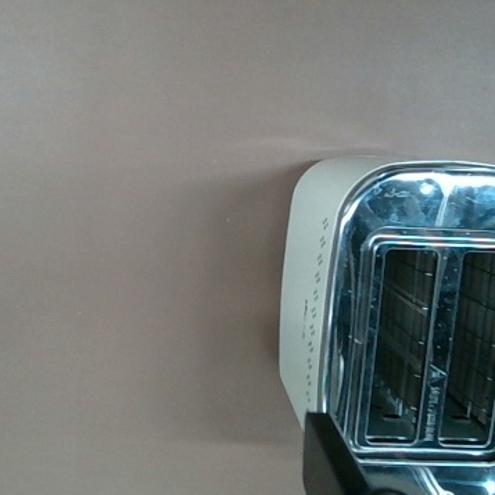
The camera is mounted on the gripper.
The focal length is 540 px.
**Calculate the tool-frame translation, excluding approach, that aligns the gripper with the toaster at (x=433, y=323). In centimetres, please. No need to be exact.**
right 18 cm, down 3 cm

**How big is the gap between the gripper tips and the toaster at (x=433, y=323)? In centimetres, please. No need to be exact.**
26 cm

